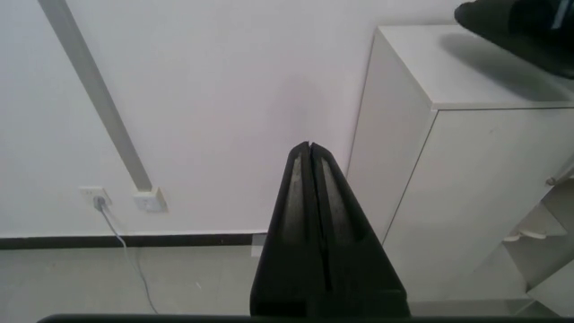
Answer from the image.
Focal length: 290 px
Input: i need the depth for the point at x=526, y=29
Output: Around 342 millimetres.
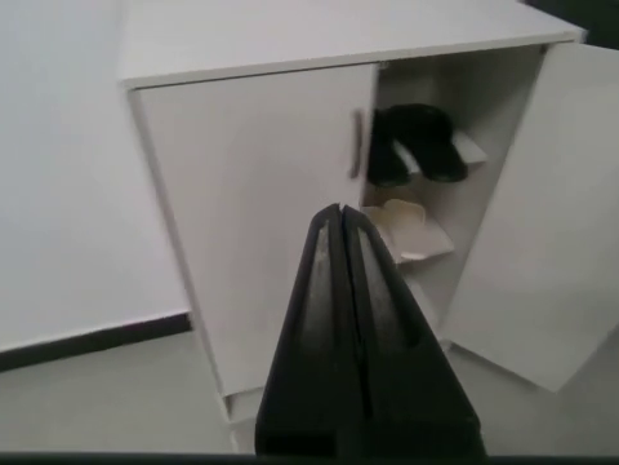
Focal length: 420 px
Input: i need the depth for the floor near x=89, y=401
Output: Around 1008 millimetres.
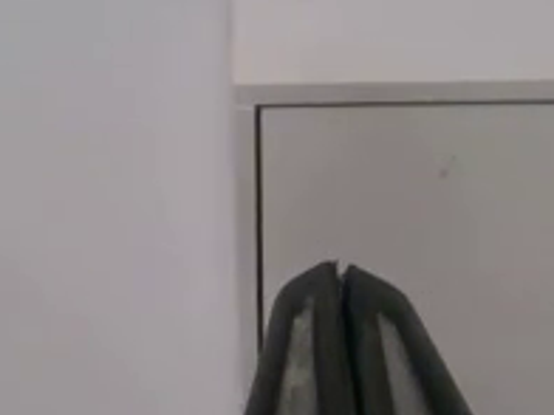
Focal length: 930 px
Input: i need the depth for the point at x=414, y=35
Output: Around 450 millimetres.
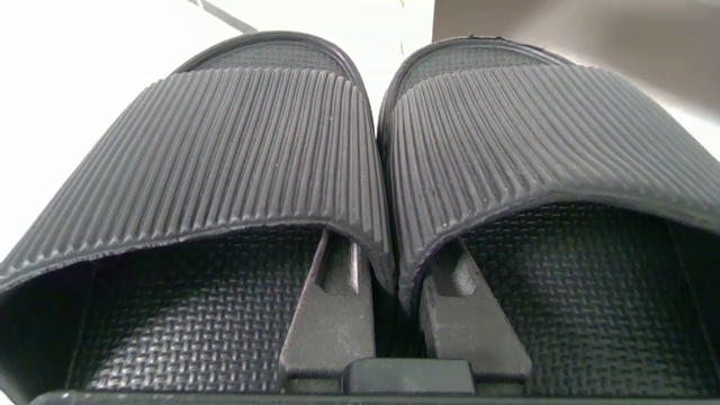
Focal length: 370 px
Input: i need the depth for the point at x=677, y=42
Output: Around 448 millimetres.
